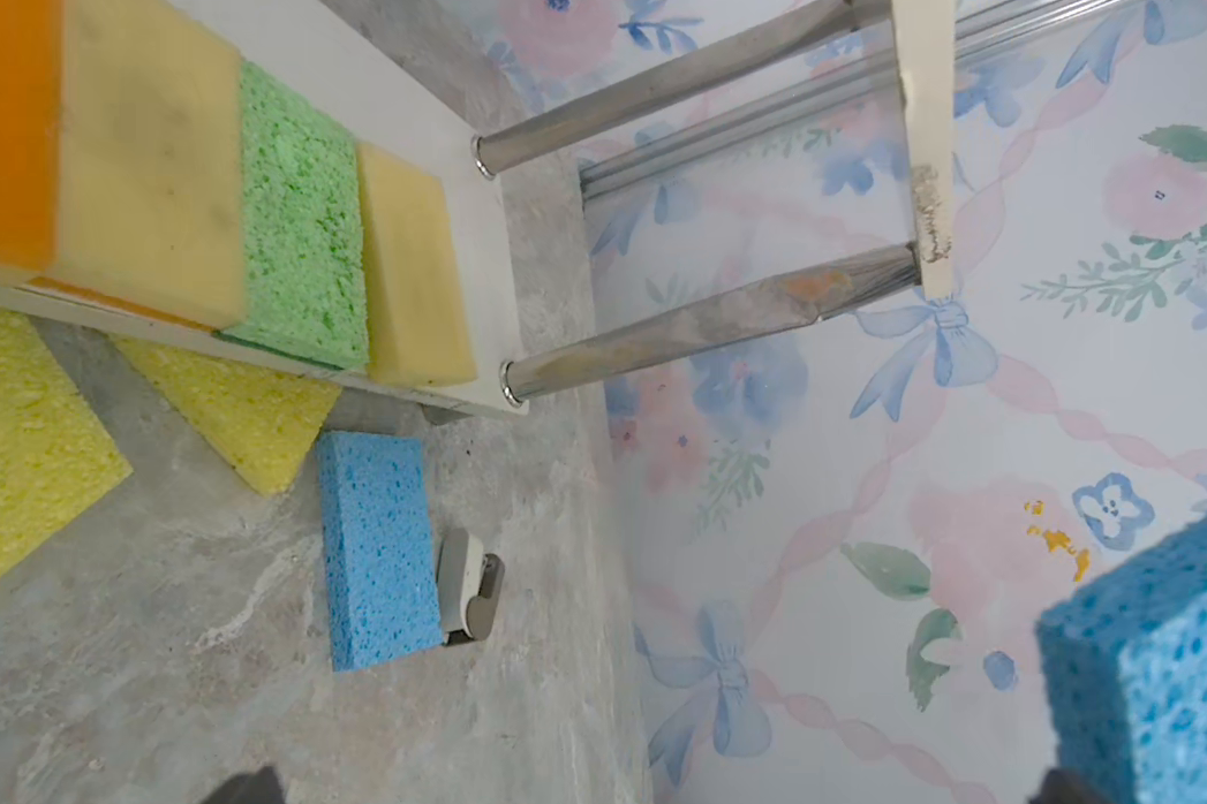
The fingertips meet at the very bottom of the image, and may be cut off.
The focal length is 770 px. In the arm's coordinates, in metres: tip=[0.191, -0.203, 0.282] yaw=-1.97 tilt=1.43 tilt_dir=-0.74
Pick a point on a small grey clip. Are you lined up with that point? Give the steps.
Small grey clip: at (465, 585)
Where the gripper would land if lowered vertically: left of the picture
Error right in the picture ≈ 0.279 m
Error up in the picture ≈ 0.207 m
Picture right, in the arm's axes = (cos(yaw), sin(yaw)) = (cos(-1.97), sin(-1.97)) = (-0.389, -0.921)
Picture up, in the arm's axes = (-sin(yaw), cos(yaw)) = (0.921, -0.389)
Move = error right * picture right + error up * picture up = 0.279 * (-0.389, -0.921) + 0.207 * (0.921, -0.389) = (0.082, -0.337) m
Target = tip + move = (0.191, -0.203) + (0.082, -0.337) = (0.273, -0.540) m
Length of the move = sqrt(0.082^2 + (-0.337)^2) = 0.347 m
Lined up (within 0.02 m)? 0.347 >= 0.02, so no
